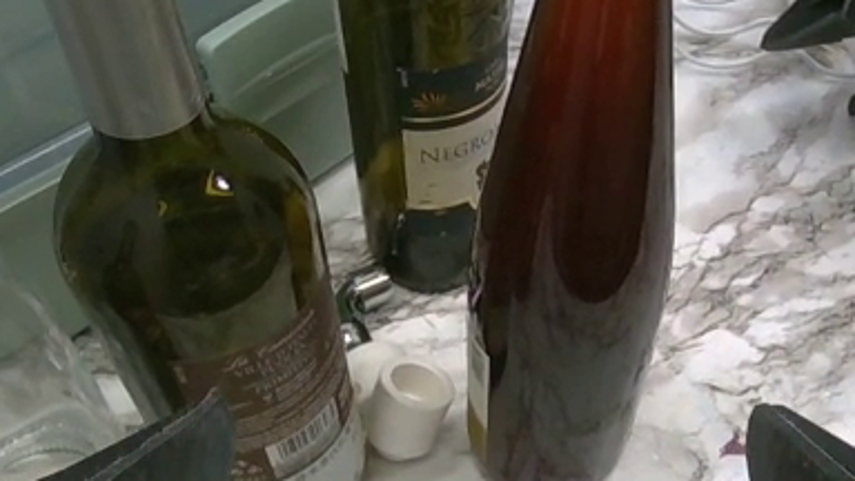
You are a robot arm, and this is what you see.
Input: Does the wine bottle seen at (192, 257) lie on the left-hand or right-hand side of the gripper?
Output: left
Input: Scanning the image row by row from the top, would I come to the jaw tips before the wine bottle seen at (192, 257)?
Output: no
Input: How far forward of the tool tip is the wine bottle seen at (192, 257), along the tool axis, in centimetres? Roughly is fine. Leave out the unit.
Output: 8
